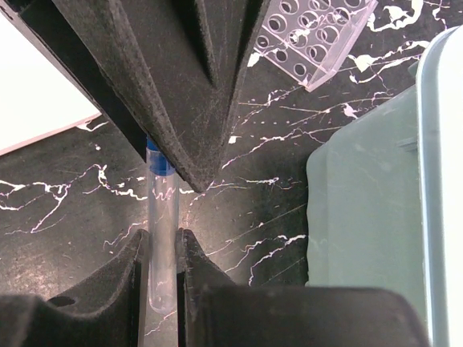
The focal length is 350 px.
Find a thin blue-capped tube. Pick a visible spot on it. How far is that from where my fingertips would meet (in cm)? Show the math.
Where the fingertips would meet: at (162, 237), depth: about 14.9 cm
Thin blue-capped tube: at (161, 208), depth: about 13.7 cm
Ahead = object depth - fingertip depth = 13.7 - 14.9 = -1.2 cm
Right of the fingertips: about 0.0 cm
Down from the fingertips: about -1.3 cm
Distance = sqrt(ahead^2 + right^2 + down^2) = sqrt((-1.2)^2 + 0.0^2 + (-1.3)^2) = 1.8 cm
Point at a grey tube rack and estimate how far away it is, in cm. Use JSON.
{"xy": [317, 36], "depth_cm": 28.6}
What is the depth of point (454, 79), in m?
0.14
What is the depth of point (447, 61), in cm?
13.7
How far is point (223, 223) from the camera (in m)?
0.26
